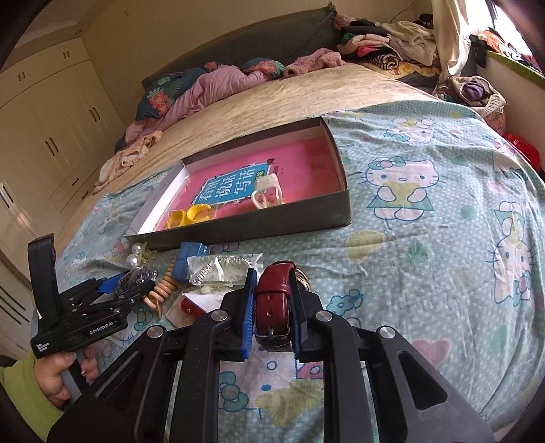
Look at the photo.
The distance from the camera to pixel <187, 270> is 7.6 in.
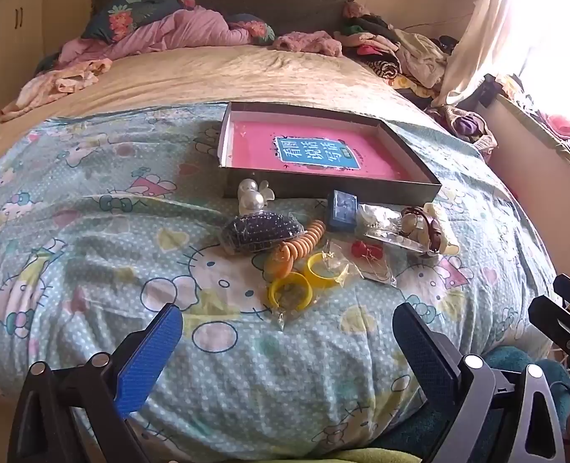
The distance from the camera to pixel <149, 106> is 17.5 in.
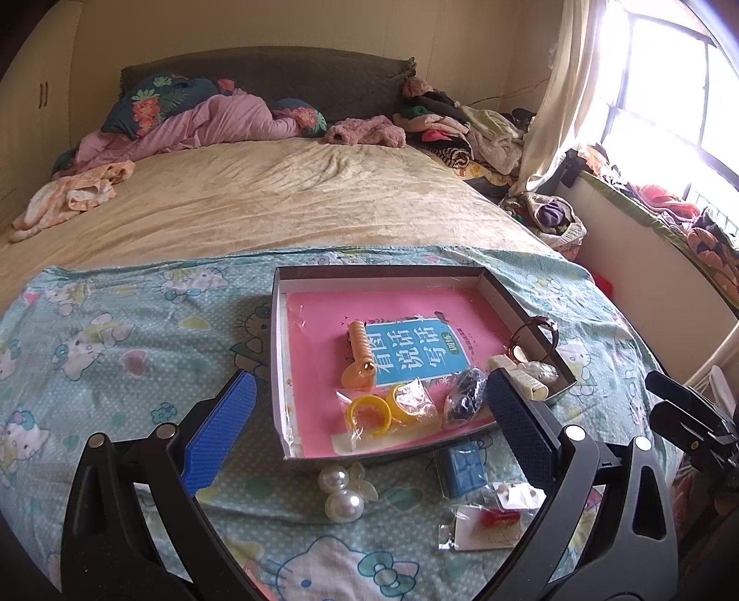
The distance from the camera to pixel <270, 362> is 8.6 in.
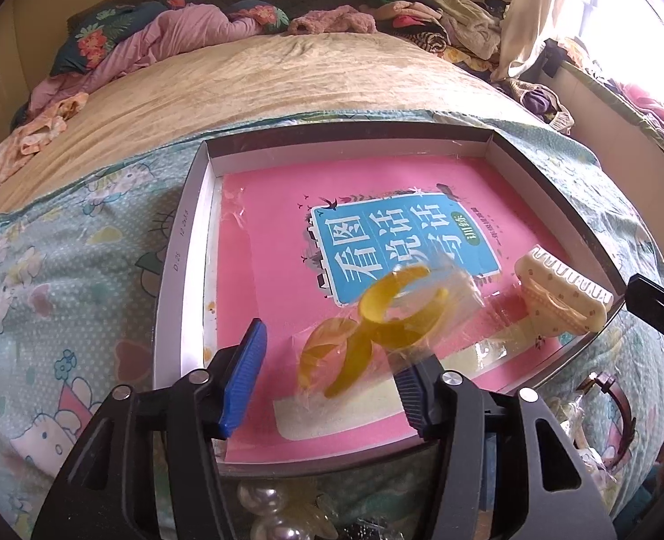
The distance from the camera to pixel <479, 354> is 5.2 in.
